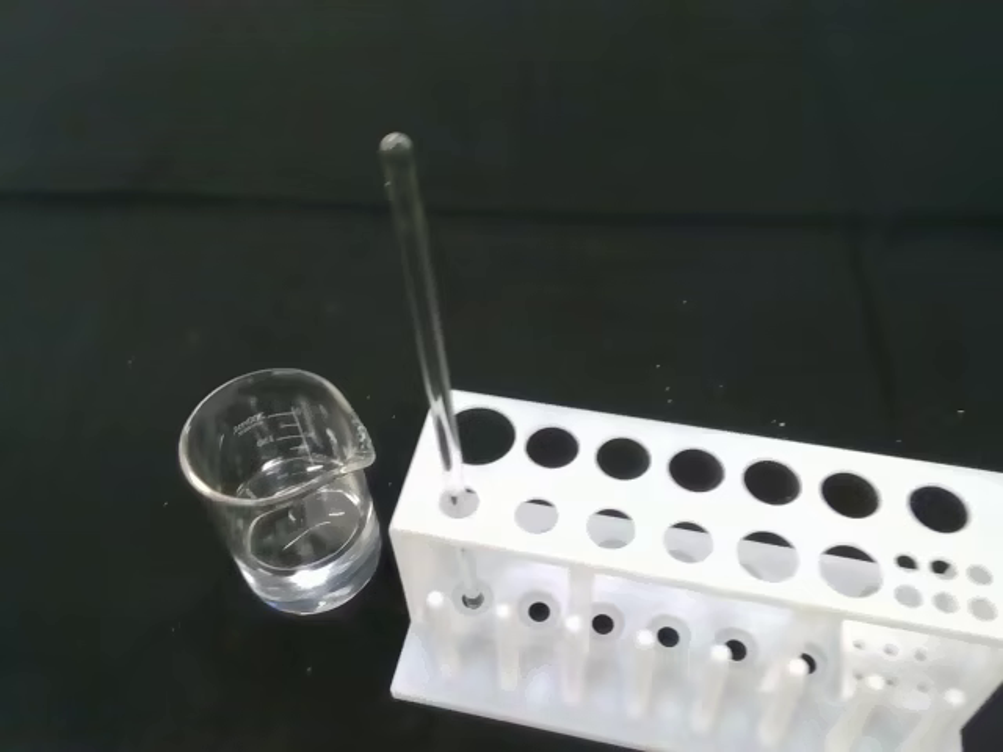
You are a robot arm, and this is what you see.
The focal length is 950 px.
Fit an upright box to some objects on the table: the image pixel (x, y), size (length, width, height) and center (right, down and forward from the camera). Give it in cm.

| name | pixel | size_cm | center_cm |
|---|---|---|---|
| glass beaker | [278, 458] | [6.8, 6.6, 10.1] | [-9.0, 5.4, 41.7] |

